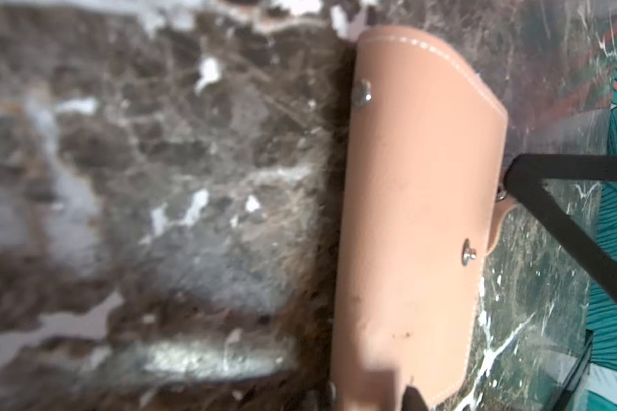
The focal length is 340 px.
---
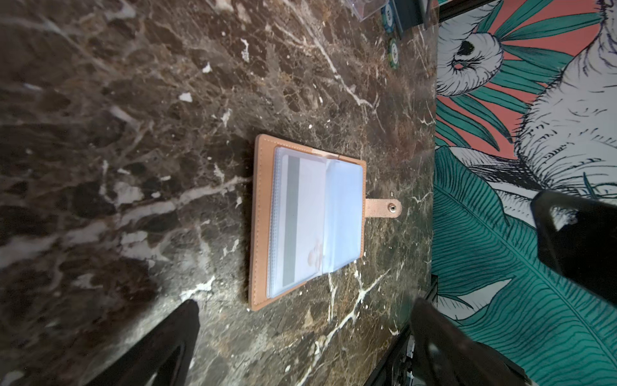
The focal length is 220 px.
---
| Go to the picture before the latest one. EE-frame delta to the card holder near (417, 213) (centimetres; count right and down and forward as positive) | 2, -5, 2 |
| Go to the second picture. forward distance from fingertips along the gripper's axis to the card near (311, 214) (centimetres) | 8 |
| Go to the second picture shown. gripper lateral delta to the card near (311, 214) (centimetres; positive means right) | 1 |
